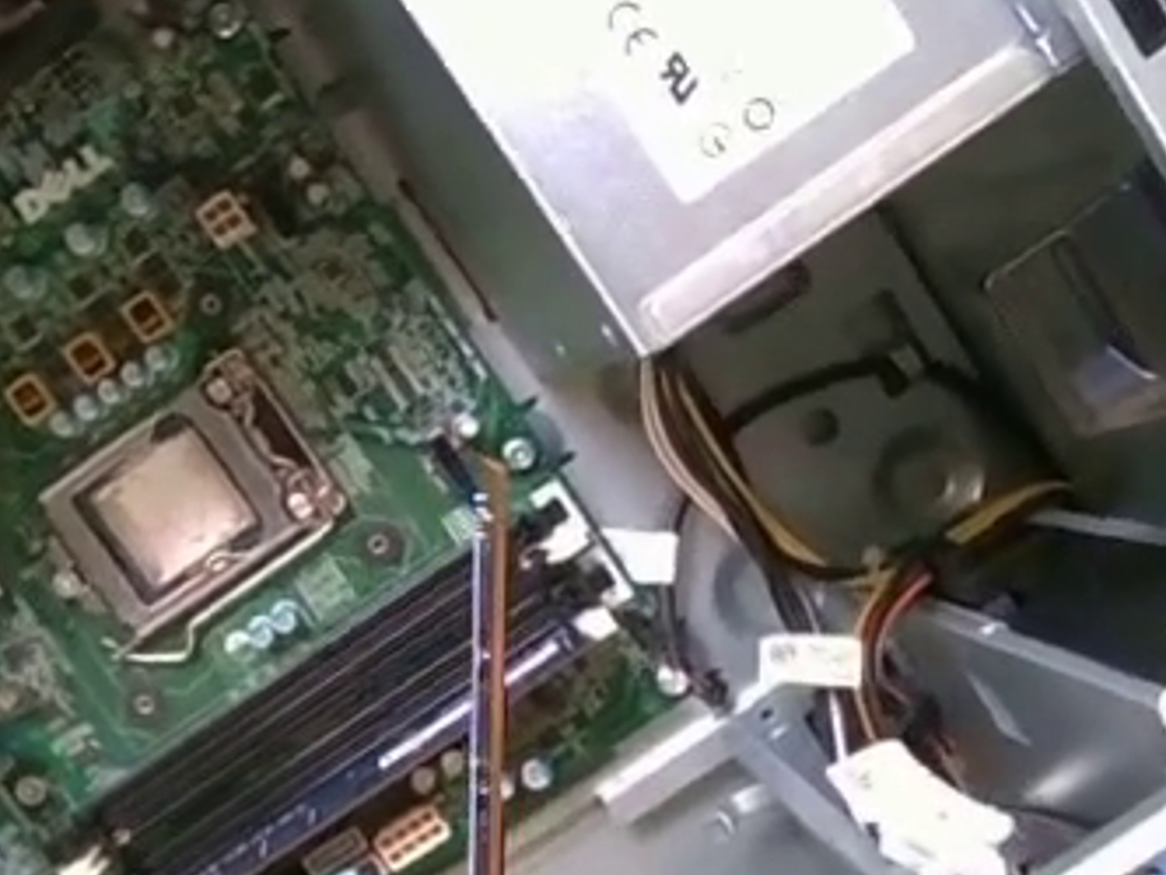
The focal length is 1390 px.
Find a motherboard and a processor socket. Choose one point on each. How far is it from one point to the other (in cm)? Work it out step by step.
Motherboard: at (1, 537), depth ≈ 36.5 cm
Processor socket: at (187, 509), depth ≈ 35.9 cm
Gap across the image ≈ 5.0 cm
Depth gap = 36.5 - 35.9 = 0.6 cm
Total distance = √(gap across the image² + depth gap²) = √(5.0² + 0.6²) = 5.0 cm
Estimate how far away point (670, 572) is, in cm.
36.6
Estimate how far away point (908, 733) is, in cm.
35.5
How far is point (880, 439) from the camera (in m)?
0.37
